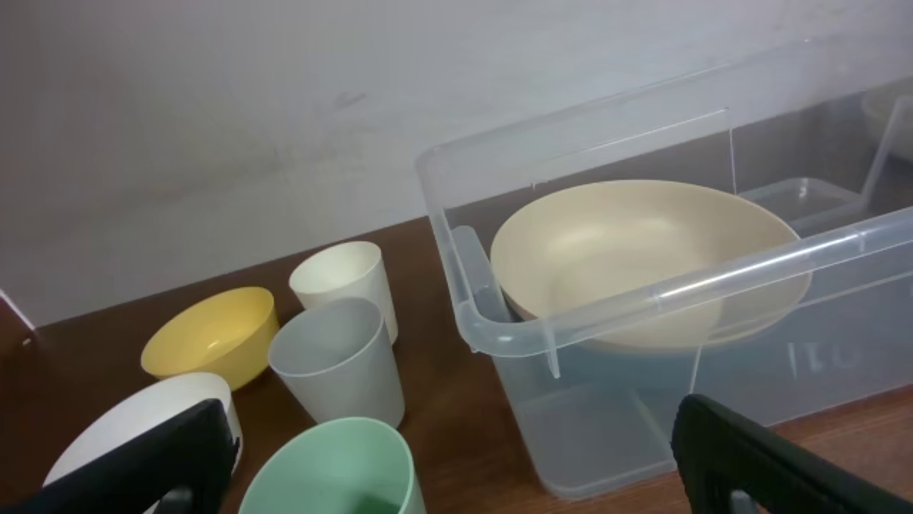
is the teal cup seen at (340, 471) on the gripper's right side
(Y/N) N.
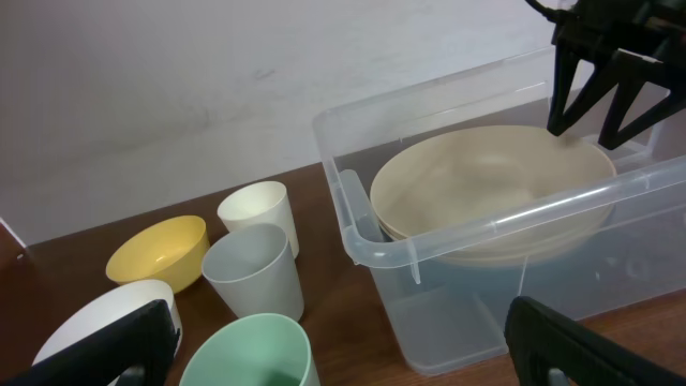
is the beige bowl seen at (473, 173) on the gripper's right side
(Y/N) Y.
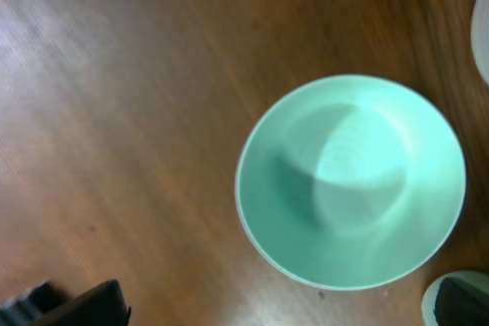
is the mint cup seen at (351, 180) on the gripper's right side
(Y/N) Y.
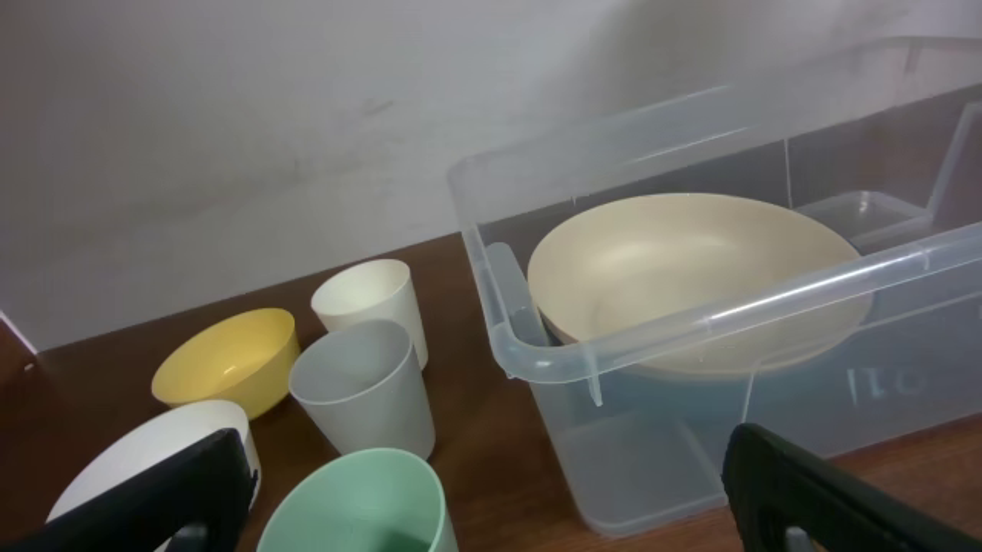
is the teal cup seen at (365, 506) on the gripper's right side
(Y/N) N.
